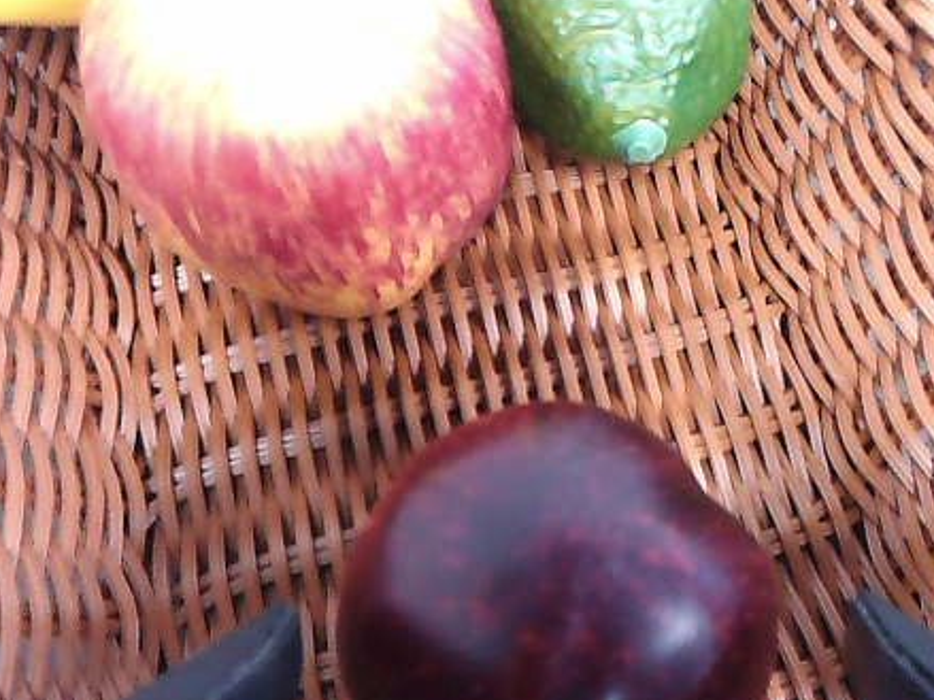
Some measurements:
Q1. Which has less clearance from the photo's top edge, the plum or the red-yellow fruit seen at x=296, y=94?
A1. The red-yellow fruit

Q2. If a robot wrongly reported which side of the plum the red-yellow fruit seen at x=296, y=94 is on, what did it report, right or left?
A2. Right

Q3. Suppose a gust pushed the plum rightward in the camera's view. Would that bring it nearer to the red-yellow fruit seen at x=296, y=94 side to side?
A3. No

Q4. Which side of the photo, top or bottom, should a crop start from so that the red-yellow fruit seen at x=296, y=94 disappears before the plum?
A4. Top

